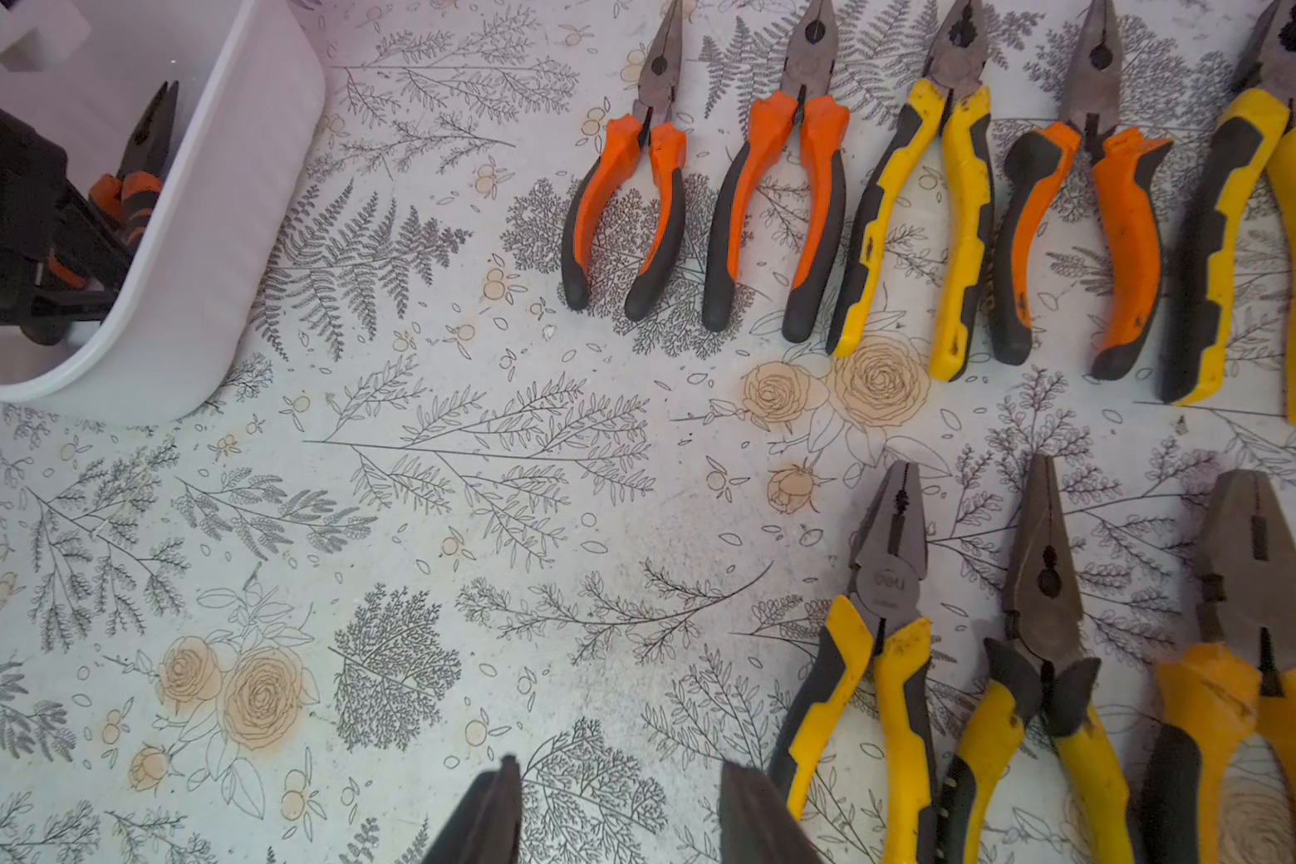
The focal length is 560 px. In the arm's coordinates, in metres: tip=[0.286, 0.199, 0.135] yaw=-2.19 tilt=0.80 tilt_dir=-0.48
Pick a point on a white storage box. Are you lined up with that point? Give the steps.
White storage box: at (145, 365)
Where the gripper would land if it went straight down: (661, 743)
Error right in the image ~ -0.215 m
Error up in the image ~ 0.140 m
Image right, in the arm's axes = (cos(yaw), sin(yaw)) = (cos(-2.19), sin(-2.19)) = (-0.580, -0.814)
Image up, in the arm's axes = (-sin(yaw), cos(yaw)) = (0.814, -0.580)
Move = error right * image right + error up * image up = -0.215 * (-0.580, -0.814) + 0.140 * (0.814, -0.580) = (0.239, 0.094) m
Goal = tip + move = (0.286, 0.199) + (0.239, 0.094) = (0.525, 0.293) m
Distance to move = sqrt(0.239**2 + 0.094**2) = 0.257 m
Lined up (within 0.02 m)? 0.257 >= 0.02, so no
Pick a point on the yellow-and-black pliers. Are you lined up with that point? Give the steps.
Yellow-and-black pliers: at (1043, 670)
Where the gripper would land if it went straight down: (661, 743)
Error right in the image ~ 0.131 m
Error up in the image ~ 0.025 m
Image right, in the arm's axes = (cos(yaw), sin(yaw)) = (cos(-2.19), sin(-2.19)) = (-0.580, -0.814)
Image up, in the arm's axes = (-sin(yaw), cos(yaw)) = (0.814, -0.580)
Move = error right * image right + error up * image up = 0.131 * (-0.580, -0.814) + 0.025 * (0.814, -0.580) = (-0.056, -0.121) m
Goal = tip + move = (0.286, 0.199) + (-0.056, -0.121) = (0.230, 0.078) m
Distance to move = sqrt((-0.056)**2 + (-0.121)**2) = 0.133 m
Lined up (within 0.02 m)? 0.133 >= 0.02, so no
